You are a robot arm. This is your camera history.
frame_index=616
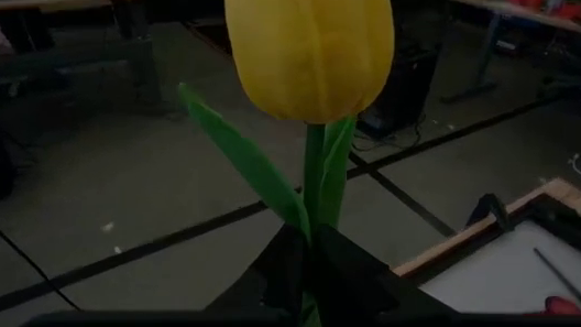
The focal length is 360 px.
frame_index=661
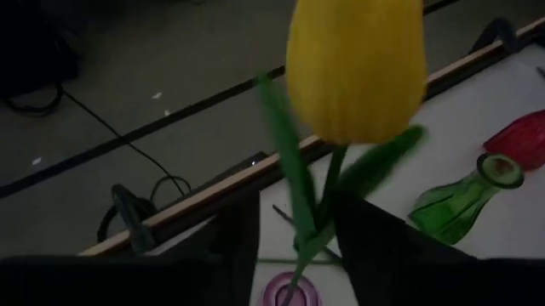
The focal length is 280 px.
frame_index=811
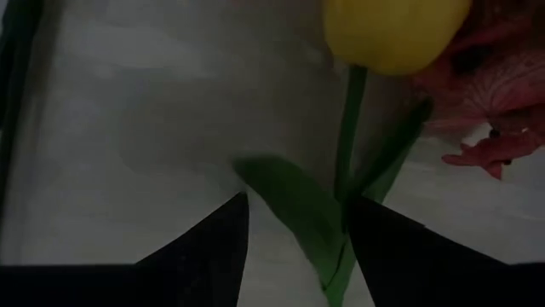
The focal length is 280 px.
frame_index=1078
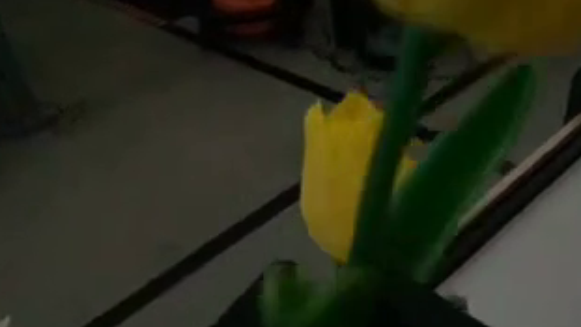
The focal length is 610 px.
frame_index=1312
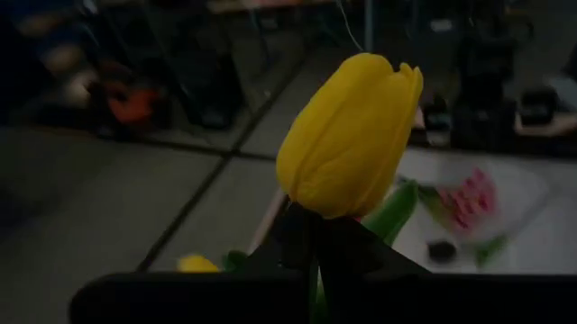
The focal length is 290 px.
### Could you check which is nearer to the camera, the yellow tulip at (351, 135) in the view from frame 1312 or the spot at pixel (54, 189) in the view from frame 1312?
the yellow tulip at (351, 135) in the view from frame 1312

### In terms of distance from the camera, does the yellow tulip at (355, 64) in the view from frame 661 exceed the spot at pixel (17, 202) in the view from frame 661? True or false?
false

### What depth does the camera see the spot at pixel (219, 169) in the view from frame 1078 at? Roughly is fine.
2.2 m

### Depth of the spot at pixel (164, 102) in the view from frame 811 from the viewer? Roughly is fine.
0.1 m

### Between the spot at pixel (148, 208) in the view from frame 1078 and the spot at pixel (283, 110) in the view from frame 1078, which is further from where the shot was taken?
the spot at pixel (283, 110) in the view from frame 1078

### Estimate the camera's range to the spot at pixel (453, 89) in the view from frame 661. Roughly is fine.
0.5 m

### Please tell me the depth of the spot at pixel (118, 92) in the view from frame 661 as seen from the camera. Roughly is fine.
1.8 m

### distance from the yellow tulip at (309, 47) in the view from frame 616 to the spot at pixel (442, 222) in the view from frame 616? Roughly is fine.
2.0 m

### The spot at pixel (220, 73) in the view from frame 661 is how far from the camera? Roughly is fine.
1.8 m

